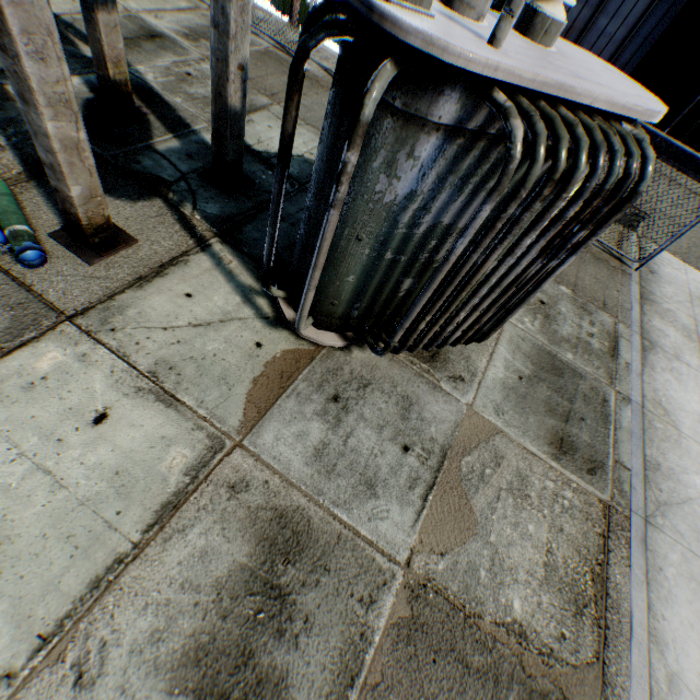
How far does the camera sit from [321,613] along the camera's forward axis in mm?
2764

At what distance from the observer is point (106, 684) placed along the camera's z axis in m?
2.23

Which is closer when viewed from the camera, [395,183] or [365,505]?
[395,183]

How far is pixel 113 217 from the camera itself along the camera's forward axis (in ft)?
14.2

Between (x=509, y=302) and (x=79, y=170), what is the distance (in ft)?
14.4

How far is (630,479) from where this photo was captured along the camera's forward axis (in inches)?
177

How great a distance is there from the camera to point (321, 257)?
9.37ft

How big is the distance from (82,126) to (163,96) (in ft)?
13.1

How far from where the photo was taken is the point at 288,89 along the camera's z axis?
2.34m

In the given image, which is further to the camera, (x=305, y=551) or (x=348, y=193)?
(x=305, y=551)

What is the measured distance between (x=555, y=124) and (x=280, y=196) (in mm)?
2036

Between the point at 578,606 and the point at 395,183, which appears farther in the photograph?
the point at 578,606

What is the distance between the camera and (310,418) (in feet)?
11.9

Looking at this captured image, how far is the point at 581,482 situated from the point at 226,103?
6.39 meters

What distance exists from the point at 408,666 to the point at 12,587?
2886 mm

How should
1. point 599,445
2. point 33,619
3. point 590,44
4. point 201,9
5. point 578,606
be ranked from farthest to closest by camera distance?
point 590,44 > point 201,9 > point 599,445 > point 578,606 > point 33,619

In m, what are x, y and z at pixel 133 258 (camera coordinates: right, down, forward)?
(-2.52, -1.06, 4.08)

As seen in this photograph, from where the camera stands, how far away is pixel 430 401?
166 inches

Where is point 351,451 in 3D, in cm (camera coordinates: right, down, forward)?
(2, 103, 358)

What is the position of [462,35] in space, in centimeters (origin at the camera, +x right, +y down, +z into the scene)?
(65, -183, 204)

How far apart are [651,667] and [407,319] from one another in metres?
3.99

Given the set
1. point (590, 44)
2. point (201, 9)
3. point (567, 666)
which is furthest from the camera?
point (590, 44)

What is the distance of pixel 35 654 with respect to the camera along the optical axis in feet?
7.25
